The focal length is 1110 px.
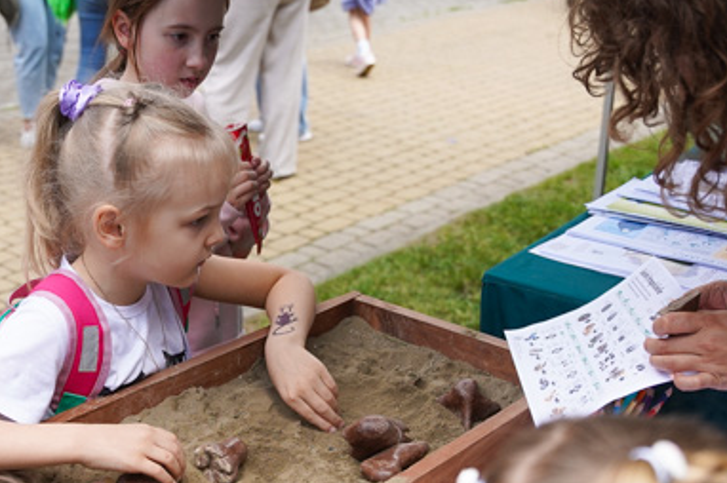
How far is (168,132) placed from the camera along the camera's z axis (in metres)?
2.15

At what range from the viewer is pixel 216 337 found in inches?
108

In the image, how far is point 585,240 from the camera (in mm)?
3232

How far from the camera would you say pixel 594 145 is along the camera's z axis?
8103mm

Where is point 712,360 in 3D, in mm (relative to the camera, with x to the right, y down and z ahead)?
(537, 186, 1733)

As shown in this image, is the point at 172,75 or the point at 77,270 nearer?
the point at 77,270

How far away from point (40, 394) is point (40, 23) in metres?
5.43

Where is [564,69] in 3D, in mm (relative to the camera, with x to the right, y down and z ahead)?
(1839, -1568, 10575)

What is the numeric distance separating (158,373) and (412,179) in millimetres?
5079

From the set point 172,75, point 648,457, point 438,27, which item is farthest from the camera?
point 438,27

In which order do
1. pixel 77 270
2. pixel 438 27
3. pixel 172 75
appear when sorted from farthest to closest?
pixel 438 27 → pixel 172 75 → pixel 77 270

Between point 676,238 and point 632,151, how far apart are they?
471 centimetres

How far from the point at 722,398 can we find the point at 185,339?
1347mm

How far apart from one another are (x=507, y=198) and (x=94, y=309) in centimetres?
476

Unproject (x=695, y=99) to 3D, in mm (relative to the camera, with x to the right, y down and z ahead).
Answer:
(464, -195, 1615)

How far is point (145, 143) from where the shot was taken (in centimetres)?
213

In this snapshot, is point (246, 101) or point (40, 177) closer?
point (40, 177)

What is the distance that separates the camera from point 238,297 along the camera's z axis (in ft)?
8.44

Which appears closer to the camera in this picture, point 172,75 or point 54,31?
point 172,75

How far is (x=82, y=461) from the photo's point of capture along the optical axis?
5.86 feet

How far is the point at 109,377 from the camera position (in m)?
2.15

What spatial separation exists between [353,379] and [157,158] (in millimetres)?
642

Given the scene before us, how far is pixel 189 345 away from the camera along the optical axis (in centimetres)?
262
